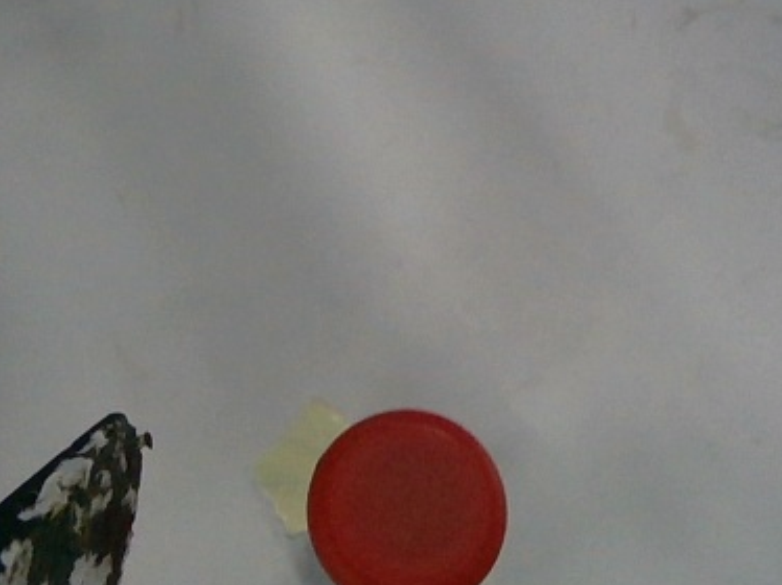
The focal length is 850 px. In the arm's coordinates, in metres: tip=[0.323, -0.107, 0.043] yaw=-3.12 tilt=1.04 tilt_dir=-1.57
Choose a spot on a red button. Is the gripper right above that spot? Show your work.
Red button: at (404, 510)
Where the gripper would land: (461, 542)
Error right in the picture ~ -0.010 m
Error up in the picture ~ 0.005 m
Picture right, in the arm's axes = (cos(yaw), sin(yaw)) = (cos(-3.12), sin(-3.12)) = (-1.000, -0.022)
Picture up, in the arm's axes = (-sin(yaw), cos(yaw)) = (0.022, -1.000)
Move = error right * picture right + error up * picture up = -0.010 * (-1.000, -0.022) + 0.005 * (0.022, -1.000) = (0.010, -0.005) m
New position = tip + move = (0.323, -0.107) + (0.010, -0.005) = (0.333, -0.112) m
Length of the move = sqrt(0.010**2 + (-0.005)**2) = 0.011 m
Lined up (within 0.02 m)? 0.011 < 0.02, so yes
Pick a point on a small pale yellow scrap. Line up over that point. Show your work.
Small pale yellow scrap: at (289, 462)
Where the gripper would land: (461, 542)
Error right in the picture ~ -0.041 m
Error up in the picture ~ 0.034 m
Picture right, in the arm's axes = (cos(yaw), sin(yaw)) = (cos(-3.12), sin(-3.12)) = (-1.000, -0.022)
Picture up, in the arm's axes = (-sin(yaw), cos(yaw)) = (0.022, -1.000)
Move = error right * picture right + error up * picture up = -0.041 * (-1.000, -0.022) + 0.034 * (0.022, -1.000) = (0.042, -0.033) m
New position = tip + move = (0.323, -0.107) + (0.042, -0.033) = (0.365, -0.140) m
Length of the move = sqrt(0.042**2 + (-0.033)**2) = 0.053 m
Lined up before the move (within 0.02 m)? 0.053 >= 0.02, so no
